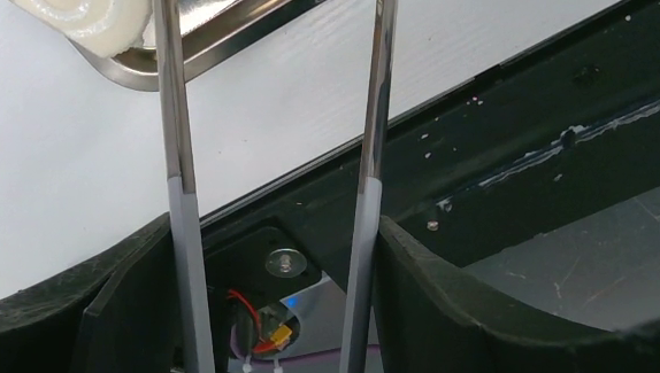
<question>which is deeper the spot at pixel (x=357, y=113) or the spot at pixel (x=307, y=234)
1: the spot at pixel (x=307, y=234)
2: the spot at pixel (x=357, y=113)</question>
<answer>1</answer>
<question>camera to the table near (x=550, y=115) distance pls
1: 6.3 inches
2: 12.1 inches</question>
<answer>2</answer>
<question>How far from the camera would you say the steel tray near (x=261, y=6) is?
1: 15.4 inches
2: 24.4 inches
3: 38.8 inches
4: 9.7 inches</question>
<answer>4</answer>
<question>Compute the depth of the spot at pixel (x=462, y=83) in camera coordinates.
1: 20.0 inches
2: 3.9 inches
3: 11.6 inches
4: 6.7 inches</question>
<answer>3</answer>
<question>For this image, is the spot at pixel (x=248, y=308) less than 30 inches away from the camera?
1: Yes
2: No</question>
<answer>1</answer>
